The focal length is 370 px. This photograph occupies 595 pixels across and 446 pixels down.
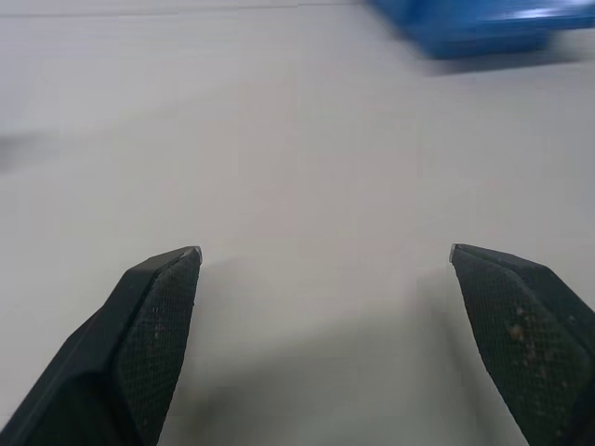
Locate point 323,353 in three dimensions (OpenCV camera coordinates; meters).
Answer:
(0.008, 0.037, 0.104)

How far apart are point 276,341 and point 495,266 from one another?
0.061 m

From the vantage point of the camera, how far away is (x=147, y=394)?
66mm

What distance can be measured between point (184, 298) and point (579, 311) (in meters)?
0.080

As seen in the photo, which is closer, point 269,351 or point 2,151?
point 269,351

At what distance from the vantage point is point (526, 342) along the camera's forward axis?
0.223ft

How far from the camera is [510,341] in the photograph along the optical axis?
0.073 meters

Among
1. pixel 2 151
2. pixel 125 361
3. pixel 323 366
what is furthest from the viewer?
pixel 2 151

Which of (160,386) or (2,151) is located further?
(2,151)

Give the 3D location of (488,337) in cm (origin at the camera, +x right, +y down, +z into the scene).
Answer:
(4.3, 2.5, 8.1)

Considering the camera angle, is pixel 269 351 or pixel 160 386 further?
pixel 269 351

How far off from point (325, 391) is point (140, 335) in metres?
0.055

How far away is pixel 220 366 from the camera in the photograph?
98mm

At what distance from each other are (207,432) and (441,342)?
0.067 meters

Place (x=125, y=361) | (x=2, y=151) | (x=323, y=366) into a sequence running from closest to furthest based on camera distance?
(x=125, y=361) → (x=323, y=366) → (x=2, y=151)

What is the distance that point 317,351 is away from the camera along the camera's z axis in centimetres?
10.5

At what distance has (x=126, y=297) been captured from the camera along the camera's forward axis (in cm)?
6.7

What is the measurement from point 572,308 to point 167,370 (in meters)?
0.077

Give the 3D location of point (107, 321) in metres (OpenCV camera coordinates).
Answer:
(-0.032, 0.017, 0.062)

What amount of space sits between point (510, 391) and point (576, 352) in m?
0.021

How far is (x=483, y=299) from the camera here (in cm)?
8.4

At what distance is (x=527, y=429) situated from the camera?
6.8cm

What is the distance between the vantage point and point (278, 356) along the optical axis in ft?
0.337
